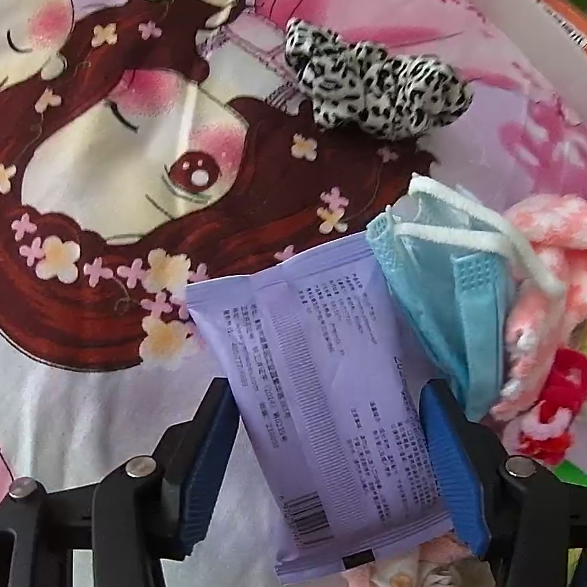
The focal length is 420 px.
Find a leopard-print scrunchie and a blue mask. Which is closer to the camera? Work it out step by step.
Leopard-print scrunchie: at (396, 97), depth ~ 16.2 cm
Blue mask: at (445, 264), depth ~ 12.0 cm
Compare the depths: 12.0 < 16.2
Closer: blue mask
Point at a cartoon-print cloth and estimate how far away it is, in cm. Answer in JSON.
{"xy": [67, 124], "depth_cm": 13.0}
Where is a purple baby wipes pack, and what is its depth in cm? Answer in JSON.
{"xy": [311, 343], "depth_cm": 11.5}
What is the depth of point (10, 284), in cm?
11.1
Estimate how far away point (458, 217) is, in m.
0.118
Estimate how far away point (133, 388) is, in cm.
12.0
